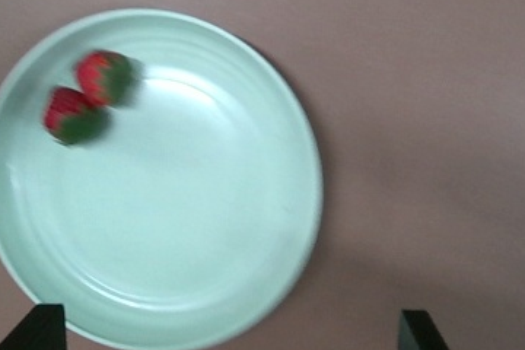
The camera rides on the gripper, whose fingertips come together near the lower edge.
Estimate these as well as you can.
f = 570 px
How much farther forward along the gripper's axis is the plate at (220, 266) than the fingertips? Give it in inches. 6.9 inches
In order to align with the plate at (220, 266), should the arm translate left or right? left
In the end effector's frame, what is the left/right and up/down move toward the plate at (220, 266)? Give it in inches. left by 0.7 inches; down by 1.5 inches
